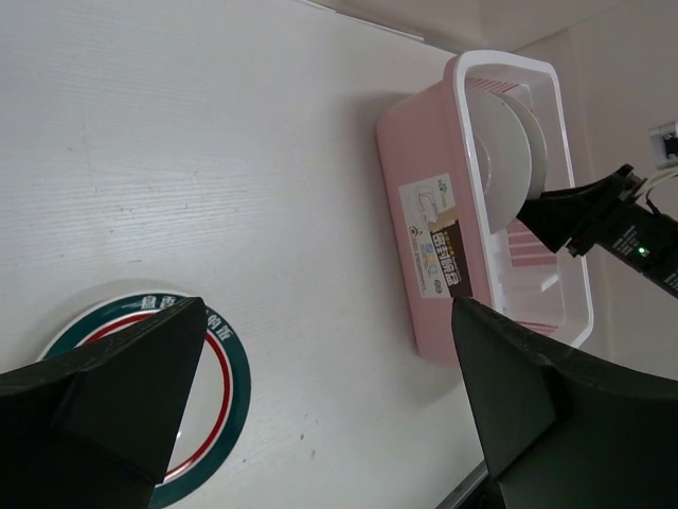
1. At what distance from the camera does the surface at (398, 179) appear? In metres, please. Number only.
0.54
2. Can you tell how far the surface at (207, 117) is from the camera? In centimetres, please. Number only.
40
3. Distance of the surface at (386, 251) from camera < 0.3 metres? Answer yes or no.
no
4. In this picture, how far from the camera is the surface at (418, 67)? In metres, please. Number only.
0.65
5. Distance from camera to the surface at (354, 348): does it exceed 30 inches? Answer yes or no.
no
